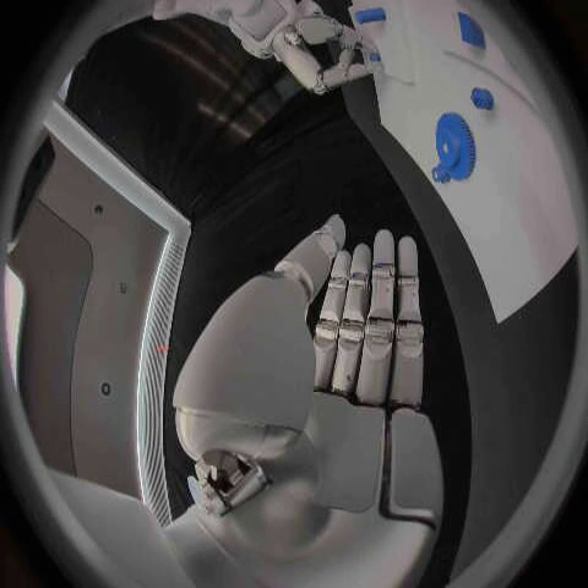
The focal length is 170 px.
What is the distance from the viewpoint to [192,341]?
3.454ft

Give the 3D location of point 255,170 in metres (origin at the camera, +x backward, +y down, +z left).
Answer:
(-1.046, -0.704, 0.294)

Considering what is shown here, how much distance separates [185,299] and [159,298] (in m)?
0.331

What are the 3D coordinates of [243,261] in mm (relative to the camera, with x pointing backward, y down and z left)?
(-898, -143, 299)

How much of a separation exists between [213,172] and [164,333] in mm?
1251

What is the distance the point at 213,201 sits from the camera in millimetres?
1361

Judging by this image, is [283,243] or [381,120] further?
[283,243]

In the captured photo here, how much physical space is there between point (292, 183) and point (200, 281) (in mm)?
901

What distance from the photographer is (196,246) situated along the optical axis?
1360 mm

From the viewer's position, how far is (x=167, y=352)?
126.3 centimetres

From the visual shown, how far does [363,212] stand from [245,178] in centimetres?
95.1

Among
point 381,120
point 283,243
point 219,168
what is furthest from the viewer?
point 219,168

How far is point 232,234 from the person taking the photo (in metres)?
1.026

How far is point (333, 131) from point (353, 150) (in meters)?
0.201

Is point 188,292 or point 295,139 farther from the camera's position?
point 188,292

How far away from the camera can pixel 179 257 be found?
1.461 meters

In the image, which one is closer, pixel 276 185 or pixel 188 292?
pixel 276 185

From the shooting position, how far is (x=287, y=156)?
87.9 cm

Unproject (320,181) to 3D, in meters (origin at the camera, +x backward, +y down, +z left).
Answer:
(-0.702, -0.416, -0.111)

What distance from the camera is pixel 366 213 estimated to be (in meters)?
0.550

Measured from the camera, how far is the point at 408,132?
17.8cm

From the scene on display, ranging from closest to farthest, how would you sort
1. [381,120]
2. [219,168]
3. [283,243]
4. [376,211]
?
[381,120]
[376,211]
[283,243]
[219,168]

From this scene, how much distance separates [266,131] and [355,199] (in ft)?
2.431
